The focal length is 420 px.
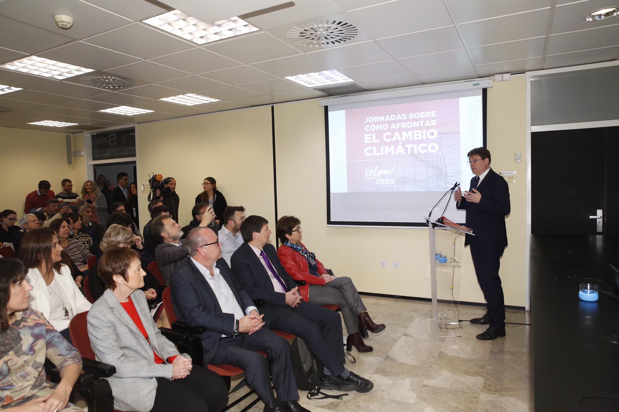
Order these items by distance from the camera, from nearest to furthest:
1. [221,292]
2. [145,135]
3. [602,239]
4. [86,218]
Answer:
[221,292]
[602,239]
[86,218]
[145,135]

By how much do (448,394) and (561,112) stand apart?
3740 mm

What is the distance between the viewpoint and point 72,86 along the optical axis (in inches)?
199

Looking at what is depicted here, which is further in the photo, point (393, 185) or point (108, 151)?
point (108, 151)

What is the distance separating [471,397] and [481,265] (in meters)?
1.52

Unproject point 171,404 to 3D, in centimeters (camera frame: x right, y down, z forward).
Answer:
(-69, 99, 206)

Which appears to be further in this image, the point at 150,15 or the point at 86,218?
the point at 86,218

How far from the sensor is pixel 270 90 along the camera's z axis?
5.62 m

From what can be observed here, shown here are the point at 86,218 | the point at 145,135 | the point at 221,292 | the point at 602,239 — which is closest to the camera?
the point at 221,292

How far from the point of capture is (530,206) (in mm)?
5035

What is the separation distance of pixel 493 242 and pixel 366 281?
7.25 ft

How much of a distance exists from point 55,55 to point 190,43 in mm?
1338

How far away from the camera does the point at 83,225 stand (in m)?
5.39

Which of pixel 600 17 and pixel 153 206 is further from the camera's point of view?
pixel 153 206

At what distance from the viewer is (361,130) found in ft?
19.2

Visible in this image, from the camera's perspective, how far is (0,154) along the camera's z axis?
7848 millimetres

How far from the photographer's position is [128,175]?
831 cm

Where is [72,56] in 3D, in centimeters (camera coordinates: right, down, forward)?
(-226, -143, 396)

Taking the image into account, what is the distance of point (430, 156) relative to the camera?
17.7 ft

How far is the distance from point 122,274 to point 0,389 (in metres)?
0.70

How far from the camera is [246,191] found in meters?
6.86

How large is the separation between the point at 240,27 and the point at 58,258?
7.39 feet

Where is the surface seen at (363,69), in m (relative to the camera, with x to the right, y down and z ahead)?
(0.61, -1.56, 4.75)
